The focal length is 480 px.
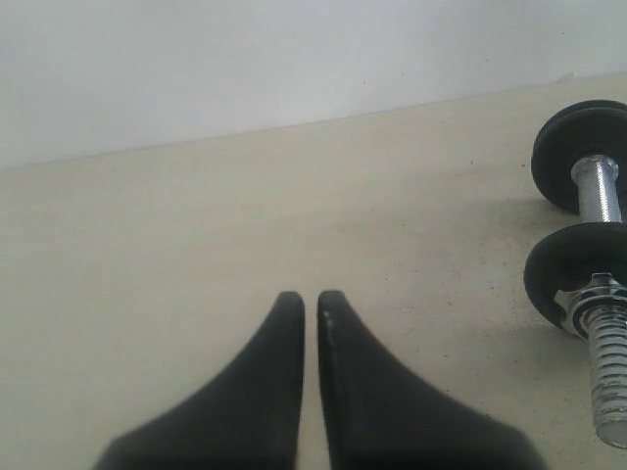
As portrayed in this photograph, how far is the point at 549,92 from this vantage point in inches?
26.38

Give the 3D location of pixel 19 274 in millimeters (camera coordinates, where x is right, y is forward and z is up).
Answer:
(-271, 452, -57)

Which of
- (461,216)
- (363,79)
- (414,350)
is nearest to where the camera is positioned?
(414,350)

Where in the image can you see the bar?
[600, 191]

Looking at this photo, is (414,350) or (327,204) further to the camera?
(327,204)

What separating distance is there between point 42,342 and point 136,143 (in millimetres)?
326

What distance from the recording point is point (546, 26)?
602 millimetres

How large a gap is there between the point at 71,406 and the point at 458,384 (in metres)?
0.256

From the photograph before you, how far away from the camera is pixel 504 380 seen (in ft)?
1.016

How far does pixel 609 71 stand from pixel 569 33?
0.295 ft

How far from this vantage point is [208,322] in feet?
1.238

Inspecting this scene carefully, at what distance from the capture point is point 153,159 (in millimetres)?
629

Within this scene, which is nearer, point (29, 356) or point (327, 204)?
point (29, 356)

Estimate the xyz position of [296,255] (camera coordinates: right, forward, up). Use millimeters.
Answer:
(-14, 435, -38)

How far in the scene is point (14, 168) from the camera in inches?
25.43

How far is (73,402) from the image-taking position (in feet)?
1.079

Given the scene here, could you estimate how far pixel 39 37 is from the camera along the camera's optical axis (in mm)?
544

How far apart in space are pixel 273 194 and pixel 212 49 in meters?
0.192
